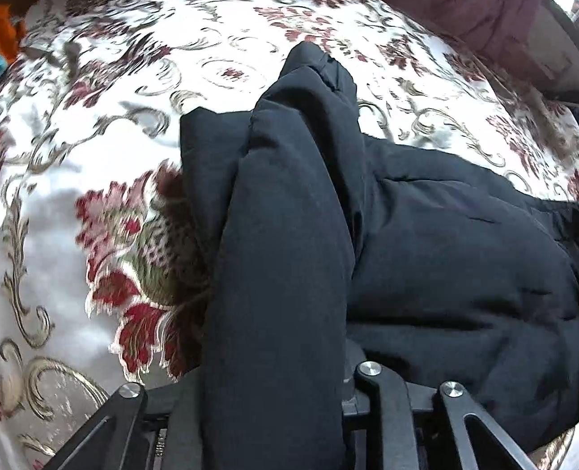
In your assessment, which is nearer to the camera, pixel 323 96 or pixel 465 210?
pixel 323 96

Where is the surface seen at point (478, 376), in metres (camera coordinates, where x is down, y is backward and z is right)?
(0.074, -0.106, 0.101)

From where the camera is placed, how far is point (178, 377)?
0.419 ft

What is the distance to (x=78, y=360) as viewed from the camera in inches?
4.21

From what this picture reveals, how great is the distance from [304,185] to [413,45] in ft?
2.311

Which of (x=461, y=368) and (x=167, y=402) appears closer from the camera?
(x=167, y=402)

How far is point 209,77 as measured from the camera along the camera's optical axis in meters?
0.229

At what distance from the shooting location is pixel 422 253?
12.8cm

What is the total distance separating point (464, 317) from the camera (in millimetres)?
118

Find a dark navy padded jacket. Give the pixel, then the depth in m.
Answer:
(450, 249), 0.130 m

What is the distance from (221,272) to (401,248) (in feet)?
0.294

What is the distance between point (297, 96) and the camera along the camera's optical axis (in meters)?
0.118

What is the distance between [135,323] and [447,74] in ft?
2.567

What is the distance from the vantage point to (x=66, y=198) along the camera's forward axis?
0.465 ft

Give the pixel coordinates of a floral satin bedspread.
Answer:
(48,204)

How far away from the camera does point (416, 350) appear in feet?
0.363

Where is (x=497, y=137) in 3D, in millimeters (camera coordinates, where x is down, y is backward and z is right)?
(-171, -347, 351)

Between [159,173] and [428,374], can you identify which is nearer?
[428,374]

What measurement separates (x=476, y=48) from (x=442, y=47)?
324 millimetres
